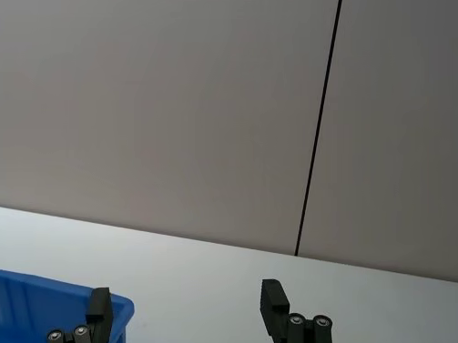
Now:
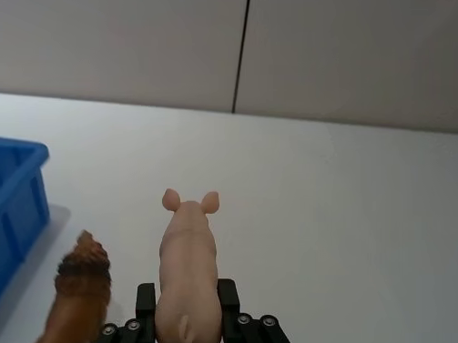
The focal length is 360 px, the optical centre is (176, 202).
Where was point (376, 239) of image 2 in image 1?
out of view
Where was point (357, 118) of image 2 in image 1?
[424, 269]
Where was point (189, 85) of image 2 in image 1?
[255, 227]
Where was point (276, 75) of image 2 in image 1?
[338, 225]
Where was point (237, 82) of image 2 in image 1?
[300, 228]
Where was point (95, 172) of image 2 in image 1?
[167, 313]
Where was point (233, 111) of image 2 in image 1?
[296, 254]
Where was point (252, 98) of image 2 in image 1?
[315, 243]
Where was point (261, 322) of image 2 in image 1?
on the gripper
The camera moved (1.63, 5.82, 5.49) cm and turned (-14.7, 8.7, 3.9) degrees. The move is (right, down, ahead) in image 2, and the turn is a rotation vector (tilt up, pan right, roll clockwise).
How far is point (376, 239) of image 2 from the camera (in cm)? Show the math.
Same point in image 1: out of view, so can't triangulate
Depth by eye ~ 33.4 cm
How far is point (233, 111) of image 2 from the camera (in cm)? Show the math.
Same point in image 1: (296, 254)
Lens distortion: small
Corrected for the turn = (296, 254) rotated by (14.7, -8.7, -3.9) degrees = (237, 155)
Disparity in y = 155 - 111 = 44 px
Pixels from centre = 155 - 202 = -47 px
Depth = (focal length * move down - pixels from centre * move ahead) / disparity = (360 * 5.82 - (-47) * 5.49) / 44 = (2095.2 - (-258.03)) / 44 = 2353.23 / 44 = 53.5 cm
